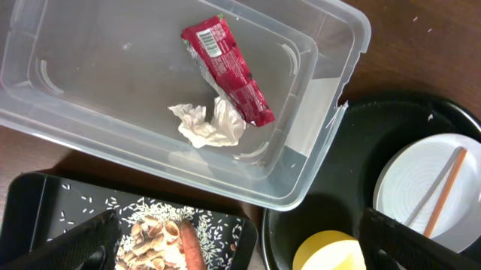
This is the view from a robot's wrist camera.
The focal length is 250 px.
How far apart are the fingertips and the yellow bowl seen at (329,251)?
26.1 cm

How far to the side of the end effector does the red wrapper seen at (207,37) lie?
3.7 cm to the left

The white tissue seen at (218,134) closer than 40 cm to the fingertips? Reply YES or NO.
YES

Sideways move to line up with the black tray seen at (386,121), please.
20.1 cm to the right

Along the approach axis, how far is the red wrapper seen at (207,37) ahead of the jaws?
22.0 cm

